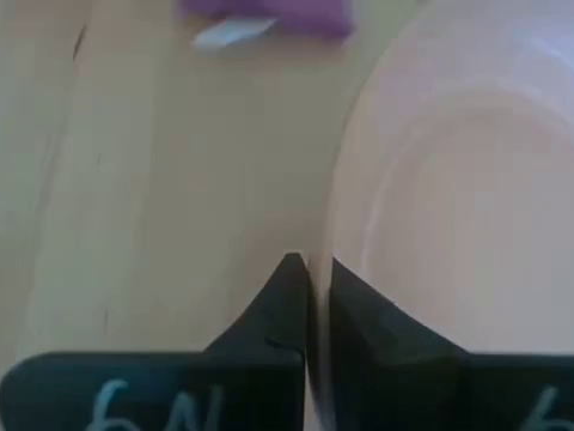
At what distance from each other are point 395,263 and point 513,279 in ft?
0.18

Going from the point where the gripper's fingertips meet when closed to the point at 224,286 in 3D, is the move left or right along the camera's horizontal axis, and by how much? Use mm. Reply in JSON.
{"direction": "left", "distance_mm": 38}

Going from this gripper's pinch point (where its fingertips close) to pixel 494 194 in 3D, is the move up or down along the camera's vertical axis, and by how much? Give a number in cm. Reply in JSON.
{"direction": "up", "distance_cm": 2.7}

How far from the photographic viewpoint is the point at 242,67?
0.26m

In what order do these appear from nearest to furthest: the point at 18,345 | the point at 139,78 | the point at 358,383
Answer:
the point at 358,383
the point at 18,345
the point at 139,78

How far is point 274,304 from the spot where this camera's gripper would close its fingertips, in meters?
0.04

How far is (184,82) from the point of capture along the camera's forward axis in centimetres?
24.4

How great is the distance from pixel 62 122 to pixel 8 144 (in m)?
0.03

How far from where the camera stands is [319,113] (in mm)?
268

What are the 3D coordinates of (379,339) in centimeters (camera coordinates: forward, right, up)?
(6.4, 1.5, -2.0)

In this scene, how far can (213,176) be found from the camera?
8.93 inches

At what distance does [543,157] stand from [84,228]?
8.50 inches

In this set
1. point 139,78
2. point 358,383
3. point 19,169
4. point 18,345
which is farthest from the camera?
point 139,78

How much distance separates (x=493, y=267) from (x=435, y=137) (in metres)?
0.06

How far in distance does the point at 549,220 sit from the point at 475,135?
51 millimetres

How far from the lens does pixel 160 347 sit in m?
0.19

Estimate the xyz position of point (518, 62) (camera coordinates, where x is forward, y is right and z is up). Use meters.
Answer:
(0.165, 0.095, 0.063)

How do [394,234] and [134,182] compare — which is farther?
[134,182]

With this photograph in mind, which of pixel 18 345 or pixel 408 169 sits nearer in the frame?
pixel 408 169

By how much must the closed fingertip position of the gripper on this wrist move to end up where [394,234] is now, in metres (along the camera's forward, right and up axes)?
(0.034, 0.035, 0.012)

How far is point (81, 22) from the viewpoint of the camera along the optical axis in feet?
0.78

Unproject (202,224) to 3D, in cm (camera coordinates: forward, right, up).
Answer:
(21.5, -4.7, -0.5)

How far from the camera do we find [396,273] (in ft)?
0.47

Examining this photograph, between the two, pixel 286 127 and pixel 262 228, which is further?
pixel 286 127

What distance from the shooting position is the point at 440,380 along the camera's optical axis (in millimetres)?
38

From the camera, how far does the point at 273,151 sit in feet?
0.80

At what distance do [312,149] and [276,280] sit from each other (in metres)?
0.18
